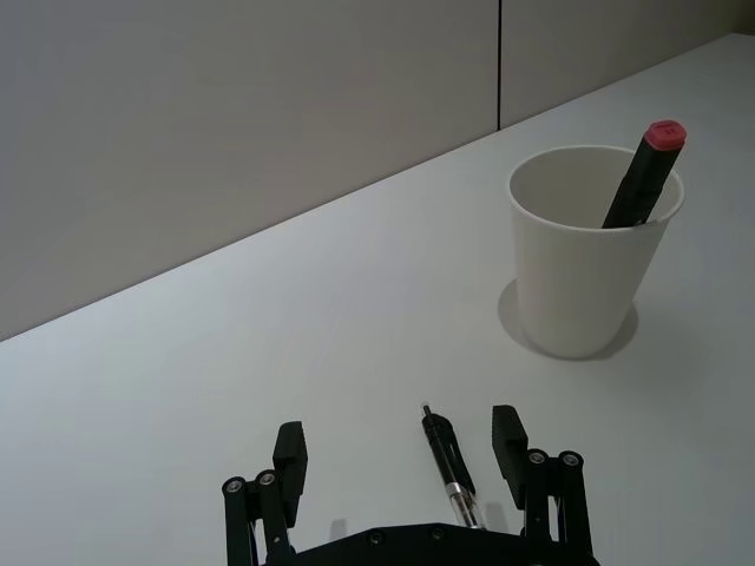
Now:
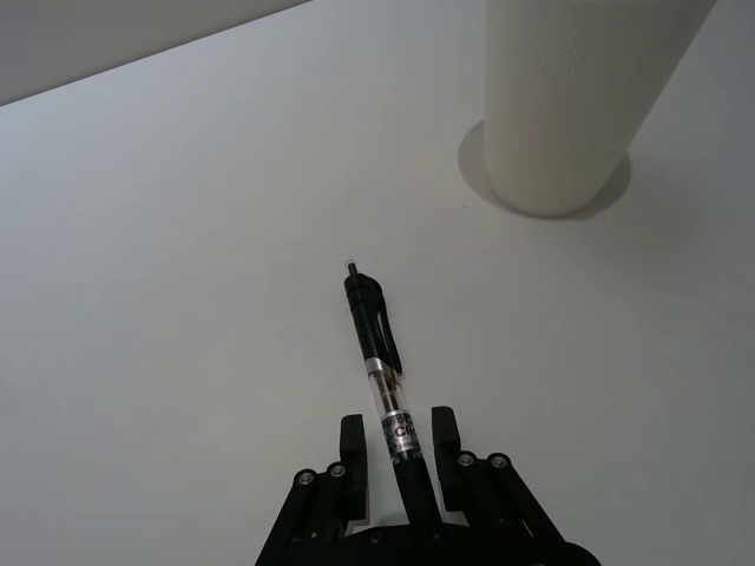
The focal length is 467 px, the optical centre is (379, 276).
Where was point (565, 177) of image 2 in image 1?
[584, 330]
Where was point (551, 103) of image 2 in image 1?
[566, 283]
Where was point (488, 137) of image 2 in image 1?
[522, 300]
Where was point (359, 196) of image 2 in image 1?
[424, 345]
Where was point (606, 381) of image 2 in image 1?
[635, 495]
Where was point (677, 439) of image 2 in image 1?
[700, 544]
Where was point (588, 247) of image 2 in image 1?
[609, 382]
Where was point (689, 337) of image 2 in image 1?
[699, 457]
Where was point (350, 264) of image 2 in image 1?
[425, 406]
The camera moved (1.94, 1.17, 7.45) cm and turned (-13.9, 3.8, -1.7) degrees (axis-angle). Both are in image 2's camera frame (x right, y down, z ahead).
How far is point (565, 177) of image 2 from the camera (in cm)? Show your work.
Same point in image 1: (584, 330)
Lens distortion: small
Corrected for the turn = (584, 330) rotated by (13.9, -3.8, 1.7) degrees = (548, 222)
Parallax in y = 222 - 177 = 45 px
Pixels from centre = 222 - 276 = -54 px
Depth = (focal length × move down - pixels from centre × move ahead) / parallax = (467 × 1.17 - (-54) × 7.45) / 45 = (546.39 - (-402.3)) / 45 = 948.69 / 45 = 21.1 cm
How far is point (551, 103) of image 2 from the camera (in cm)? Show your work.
Same point in image 1: (566, 283)
Lens distortion: small
Corrected for the turn = (566, 283) rotated by (13.9, -3.8, 1.7) degrees = (536, 174)
Parallax in y = 174 - 103 = 71 px
Pixels from centre = 174 - 276 = -102 px
Depth = (focal length × move down - pixels from centre × move ahead) / parallax = (467 × 1.17 - (-102) × 7.45) / 71 = (546.39 - (-759.9)) / 71 = 1306.29 / 71 = 18.4 cm
